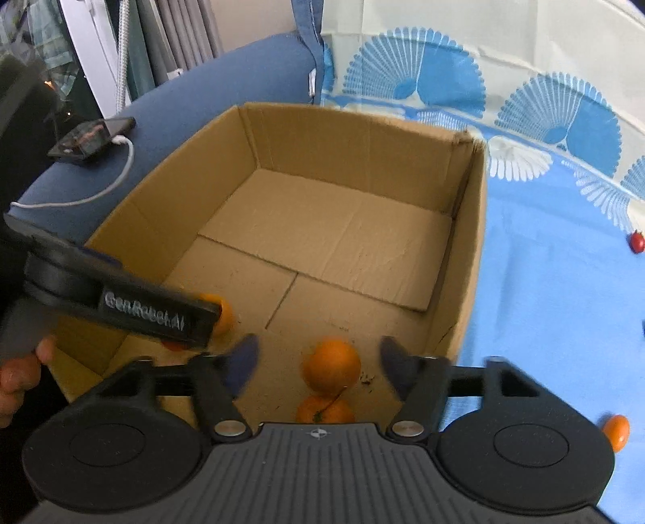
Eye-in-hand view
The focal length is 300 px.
Is it the surface at (324, 271) or the surface at (191, 37) that's closer to the camera? Answer in JSON.
Answer: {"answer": "surface at (324, 271)"}
Is it the surface at (232, 17) or the surface at (242, 171) that's closer to the camera? Answer in JSON.
Answer: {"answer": "surface at (242, 171)"}
Is it the surface at (385, 35) or the surface at (87, 341) that's closer to the camera? Answer in JSON.
Answer: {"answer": "surface at (87, 341)"}
Report the point-to-point distance between the surface at (324, 271) and the surface at (385, 35). Measure in centimeters. Answer in JSON.
Answer: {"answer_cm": 44.6}
